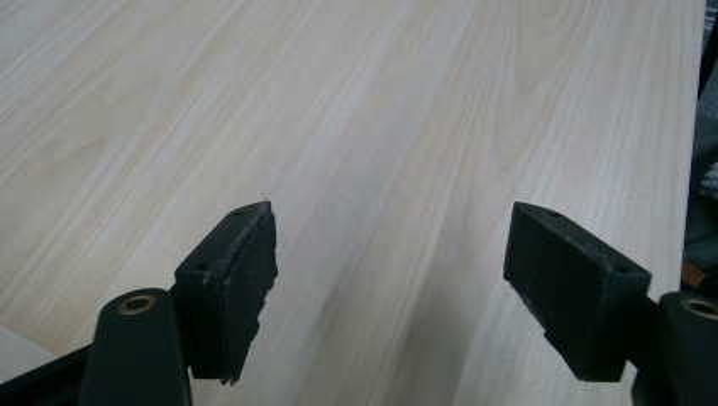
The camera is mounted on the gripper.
the surface at column 662, row 24 or the surface at column 141, row 296 farther away	surface at column 662, row 24
depth reading for the surface at column 508, row 39 (centimetres)	17.8
nearer to lens (the surface at column 234, row 249 / the surface at column 136, row 146)	surface at column 234, row 249
